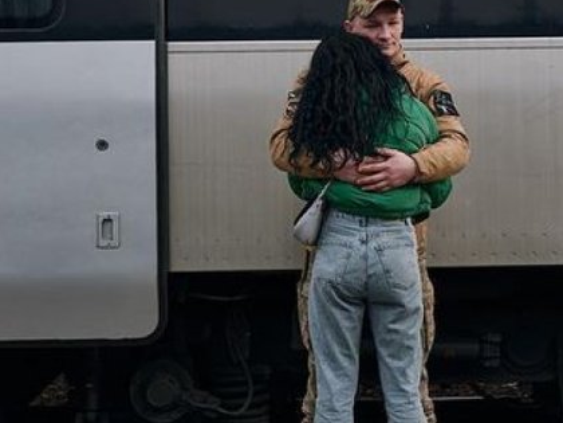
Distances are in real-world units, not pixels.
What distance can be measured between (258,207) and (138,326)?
2.06 feet

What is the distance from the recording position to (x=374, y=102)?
457cm

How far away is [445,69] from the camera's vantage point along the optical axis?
562 centimetres

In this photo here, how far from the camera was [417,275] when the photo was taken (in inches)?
186

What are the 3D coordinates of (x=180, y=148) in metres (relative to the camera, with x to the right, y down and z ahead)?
(-0.37, -0.24, 5.64)

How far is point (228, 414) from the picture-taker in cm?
607

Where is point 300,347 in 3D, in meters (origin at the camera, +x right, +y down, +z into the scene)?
(0.08, 0.55, 6.10)

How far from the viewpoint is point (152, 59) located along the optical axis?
5.58 metres

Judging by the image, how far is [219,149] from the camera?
5.64 metres

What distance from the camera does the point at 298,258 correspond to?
5.67 meters

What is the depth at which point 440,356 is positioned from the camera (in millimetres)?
6083

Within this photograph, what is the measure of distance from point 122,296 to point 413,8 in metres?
1.53

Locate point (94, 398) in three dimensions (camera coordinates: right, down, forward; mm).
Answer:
(-743, 745, 6068)

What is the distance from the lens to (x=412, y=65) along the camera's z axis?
194 inches
